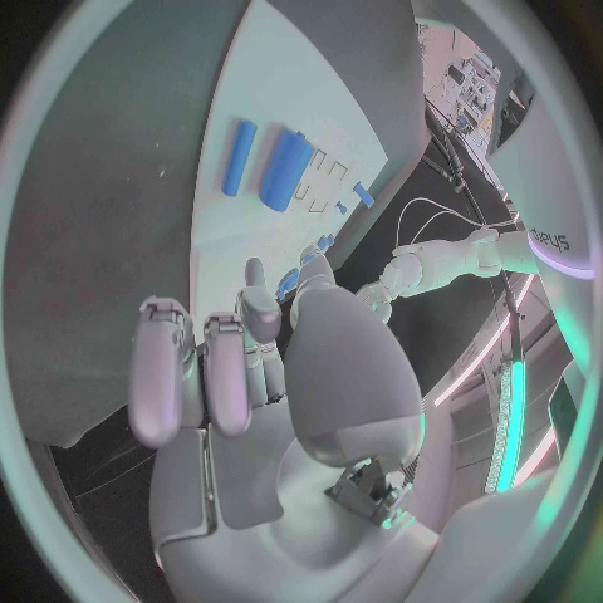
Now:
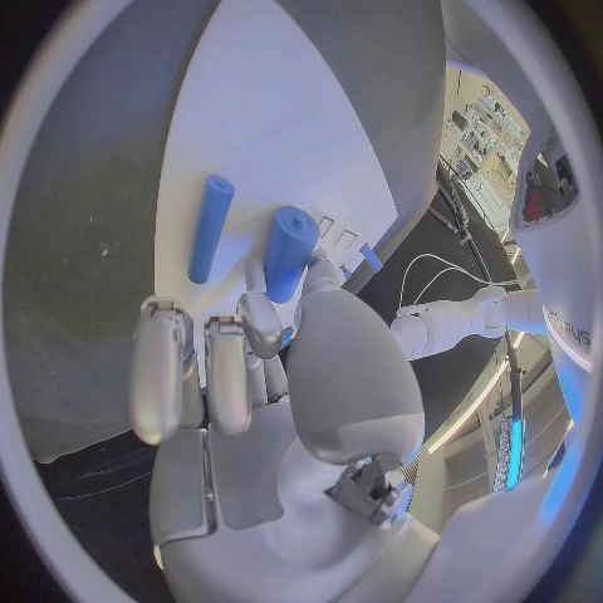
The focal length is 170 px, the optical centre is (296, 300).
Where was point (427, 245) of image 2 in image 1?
[422, 191]
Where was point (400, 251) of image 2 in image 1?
[396, 201]
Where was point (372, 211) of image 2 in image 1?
[360, 152]
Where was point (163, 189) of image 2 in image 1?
[210, 127]
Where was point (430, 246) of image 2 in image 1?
[425, 192]
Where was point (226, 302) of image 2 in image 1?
[245, 226]
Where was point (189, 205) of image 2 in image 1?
[225, 139]
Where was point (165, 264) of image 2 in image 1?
[204, 185]
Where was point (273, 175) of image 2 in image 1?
[279, 120]
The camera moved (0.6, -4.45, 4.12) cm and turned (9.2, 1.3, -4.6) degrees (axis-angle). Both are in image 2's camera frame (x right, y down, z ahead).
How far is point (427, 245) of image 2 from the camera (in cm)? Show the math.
In image 1: (422, 191)
Lens distortion: too large to triangulate
Depth ~ 59.1 cm
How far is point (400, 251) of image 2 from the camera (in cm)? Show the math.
In image 1: (396, 201)
Lens distortion: too large to triangulate
Depth ~ 66.2 cm
